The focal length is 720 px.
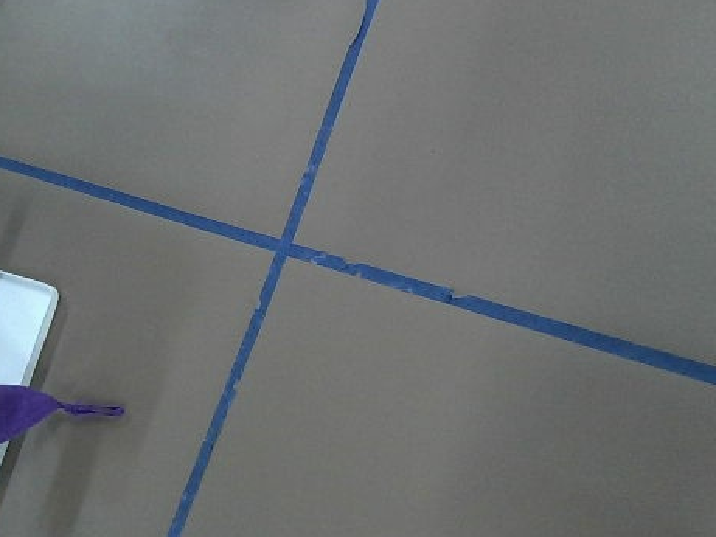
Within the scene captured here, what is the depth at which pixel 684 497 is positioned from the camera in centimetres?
39.5

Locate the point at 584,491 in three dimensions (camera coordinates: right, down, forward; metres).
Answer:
(0.128, 0.126, 0.412)

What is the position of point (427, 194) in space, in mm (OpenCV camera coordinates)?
(47, -50, 489)

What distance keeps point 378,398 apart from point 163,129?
0.287 meters

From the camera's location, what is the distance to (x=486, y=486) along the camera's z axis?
1.411ft

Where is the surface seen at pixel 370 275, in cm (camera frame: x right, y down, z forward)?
(0.8, 0.5, 48.8)

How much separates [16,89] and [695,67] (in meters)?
0.564

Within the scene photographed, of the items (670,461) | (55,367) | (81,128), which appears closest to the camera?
(670,461)

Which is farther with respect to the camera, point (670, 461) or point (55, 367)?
point (55, 367)

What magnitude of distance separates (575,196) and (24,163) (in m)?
0.467

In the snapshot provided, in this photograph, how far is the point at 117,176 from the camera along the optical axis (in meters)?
0.587

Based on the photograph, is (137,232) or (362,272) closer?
(362,272)

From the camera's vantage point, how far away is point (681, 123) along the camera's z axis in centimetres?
44.5

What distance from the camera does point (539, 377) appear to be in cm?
43.5

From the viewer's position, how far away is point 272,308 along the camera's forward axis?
0.508 m

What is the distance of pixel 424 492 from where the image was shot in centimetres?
44.1

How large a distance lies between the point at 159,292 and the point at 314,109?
0.599 ft

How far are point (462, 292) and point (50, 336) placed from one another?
1.093 feet

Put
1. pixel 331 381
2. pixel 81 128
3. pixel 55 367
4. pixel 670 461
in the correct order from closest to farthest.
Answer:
1. pixel 670 461
2. pixel 331 381
3. pixel 55 367
4. pixel 81 128

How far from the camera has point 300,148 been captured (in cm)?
53.3

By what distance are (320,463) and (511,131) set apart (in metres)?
0.252

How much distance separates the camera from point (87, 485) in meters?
0.524

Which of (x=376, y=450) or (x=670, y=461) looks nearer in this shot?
(x=670, y=461)
